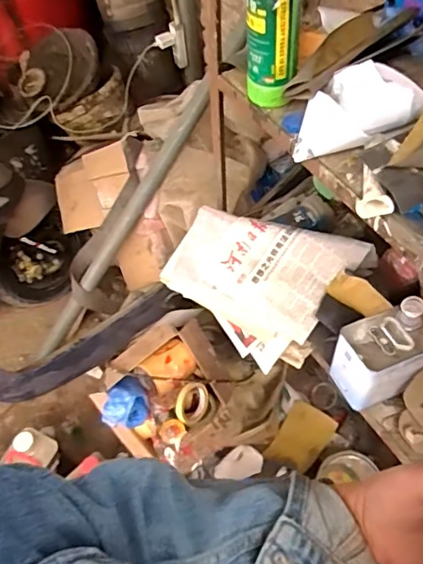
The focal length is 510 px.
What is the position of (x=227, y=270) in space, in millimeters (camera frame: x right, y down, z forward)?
(36, -24, 1110)

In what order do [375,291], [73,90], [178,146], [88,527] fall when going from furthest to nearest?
[73,90] → [178,146] → [375,291] → [88,527]

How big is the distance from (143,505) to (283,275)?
0.759 metres

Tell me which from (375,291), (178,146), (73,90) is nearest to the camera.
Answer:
(375,291)

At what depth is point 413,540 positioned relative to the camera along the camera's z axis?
1.115ft

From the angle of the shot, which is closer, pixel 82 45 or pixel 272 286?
pixel 272 286

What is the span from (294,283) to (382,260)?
202 millimetres

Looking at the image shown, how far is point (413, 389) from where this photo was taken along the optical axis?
98.0cm

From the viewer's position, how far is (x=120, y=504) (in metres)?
0.403

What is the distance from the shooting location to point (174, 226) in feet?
4.663

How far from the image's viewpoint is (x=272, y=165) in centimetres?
148.8

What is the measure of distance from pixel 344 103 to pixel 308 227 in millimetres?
443

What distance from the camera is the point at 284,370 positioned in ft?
4.771

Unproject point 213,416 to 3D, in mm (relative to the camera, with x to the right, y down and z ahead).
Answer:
(4, 319, 1228)

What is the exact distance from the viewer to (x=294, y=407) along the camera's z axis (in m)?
1.499

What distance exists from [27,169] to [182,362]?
1283 mm

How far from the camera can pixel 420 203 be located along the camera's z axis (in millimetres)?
661

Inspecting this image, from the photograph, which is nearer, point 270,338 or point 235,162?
point 270,338

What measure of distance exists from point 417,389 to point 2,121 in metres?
1.715

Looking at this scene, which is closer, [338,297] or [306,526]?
[306,526]

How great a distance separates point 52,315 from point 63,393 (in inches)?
11.55

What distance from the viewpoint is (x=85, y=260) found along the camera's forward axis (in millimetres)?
1499

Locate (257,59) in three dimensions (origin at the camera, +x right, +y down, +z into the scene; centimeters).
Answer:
(7.0, -34.4, 78.3)
